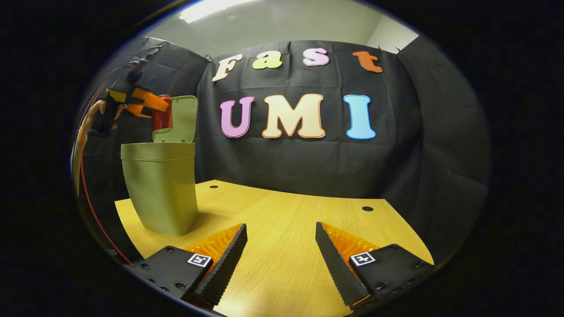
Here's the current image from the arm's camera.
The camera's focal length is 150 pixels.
Who's farther from the camera here, the wooden table near (286, 220) or pixel (327, 195)?
Pixel (327, 195)

How far into the scene is pixel (288, 123), counting from the camera, in centimeters?
Roughly 73.0 cm

what depth is pixel (339, 87) at
In centimeters, please.
Roughly 59.6 cm

